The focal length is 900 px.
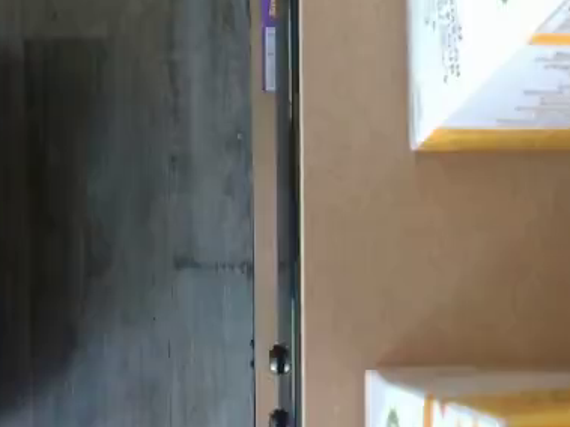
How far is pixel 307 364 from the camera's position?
9.28 inches

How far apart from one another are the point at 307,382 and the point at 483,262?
0.06 m

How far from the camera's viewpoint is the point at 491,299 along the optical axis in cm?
23.9

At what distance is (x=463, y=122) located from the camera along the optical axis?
8.28 inches

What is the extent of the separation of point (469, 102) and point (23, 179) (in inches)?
33.14

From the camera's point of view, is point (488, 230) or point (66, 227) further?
point (66, 227)

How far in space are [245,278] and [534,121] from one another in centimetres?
77.2

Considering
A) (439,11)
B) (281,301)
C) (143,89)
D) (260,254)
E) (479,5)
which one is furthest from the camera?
(143,89)

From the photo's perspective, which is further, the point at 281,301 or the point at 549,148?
the point at 281,301

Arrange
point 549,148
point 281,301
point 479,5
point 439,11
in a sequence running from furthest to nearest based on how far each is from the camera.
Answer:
point 281,301 > point 549,148 > point 439,11 > point 479,5

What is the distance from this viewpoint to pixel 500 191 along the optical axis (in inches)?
9.56

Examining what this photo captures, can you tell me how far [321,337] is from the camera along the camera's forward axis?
237mm

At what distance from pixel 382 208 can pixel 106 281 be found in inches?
29.73

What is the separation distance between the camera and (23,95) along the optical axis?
0.98 meters

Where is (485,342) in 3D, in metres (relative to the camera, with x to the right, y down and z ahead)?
(0.053, 0.034, 0.238)

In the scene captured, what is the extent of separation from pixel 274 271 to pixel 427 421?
2.483 ft

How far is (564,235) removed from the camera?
24.2 cm

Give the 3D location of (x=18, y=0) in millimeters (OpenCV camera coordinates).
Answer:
(-278, -222, 997)

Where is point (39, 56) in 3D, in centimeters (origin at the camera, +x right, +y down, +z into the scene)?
(-25.6, -16.4, 99.1)

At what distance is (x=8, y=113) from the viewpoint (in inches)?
38.64

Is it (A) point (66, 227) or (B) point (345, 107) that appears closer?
(B) point (345, 107)

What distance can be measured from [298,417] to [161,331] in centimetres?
72.9

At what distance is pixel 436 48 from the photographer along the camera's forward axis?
0.677 ft
